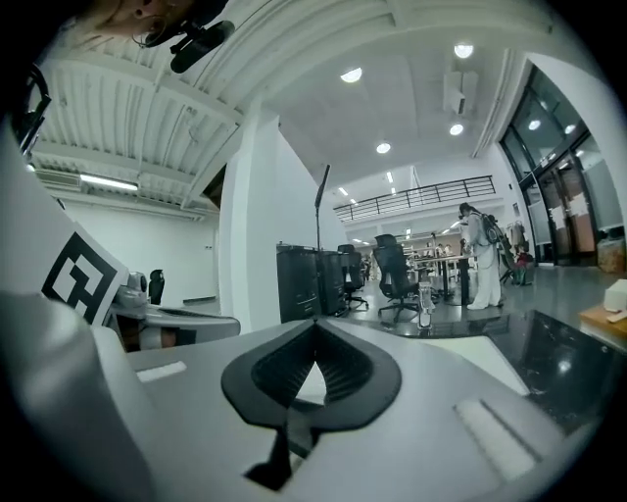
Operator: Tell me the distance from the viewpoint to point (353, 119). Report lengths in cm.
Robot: It's roughly 396.7 cm from the lens.
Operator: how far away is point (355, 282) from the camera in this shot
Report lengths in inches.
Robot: Around 96.0 in.
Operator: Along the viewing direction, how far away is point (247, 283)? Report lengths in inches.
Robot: Estimated at 30.5 in.
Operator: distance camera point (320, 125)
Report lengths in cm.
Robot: 428.0 cm, roughly.
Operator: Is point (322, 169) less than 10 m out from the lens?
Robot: Yes
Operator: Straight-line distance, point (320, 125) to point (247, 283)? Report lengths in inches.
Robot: I get 225.9 in.
